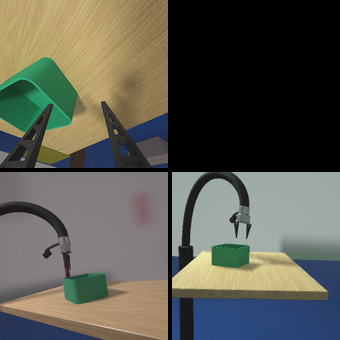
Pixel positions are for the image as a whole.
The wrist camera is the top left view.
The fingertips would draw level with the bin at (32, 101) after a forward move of 12.9 cm.
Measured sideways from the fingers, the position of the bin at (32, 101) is 14.9 cm to the left.
